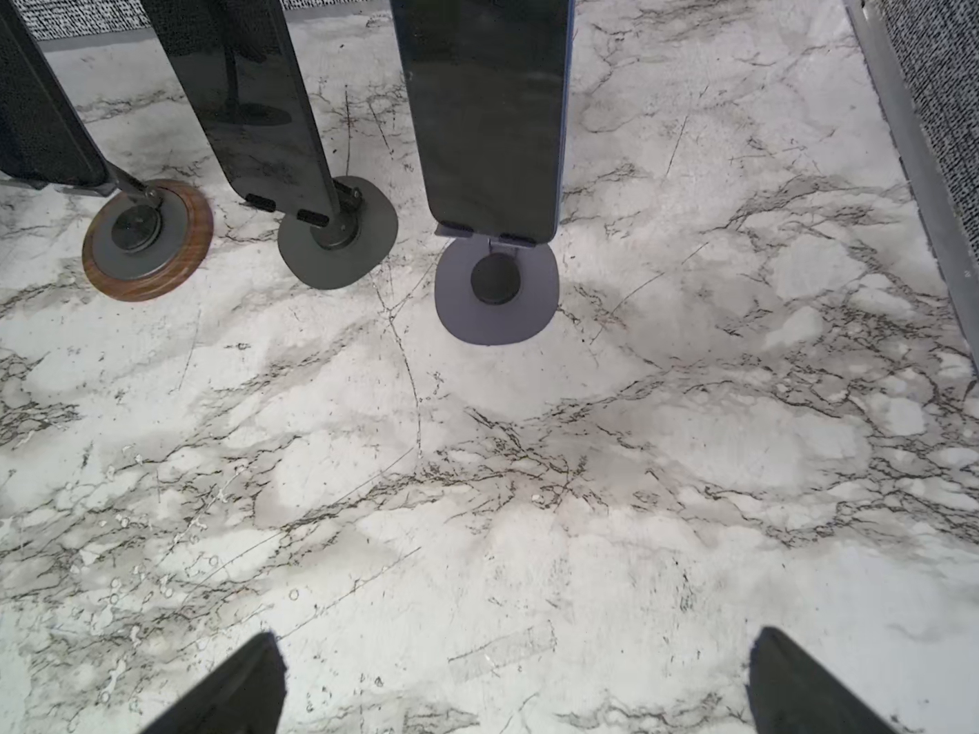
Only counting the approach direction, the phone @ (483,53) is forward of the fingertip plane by 156 millimeters.
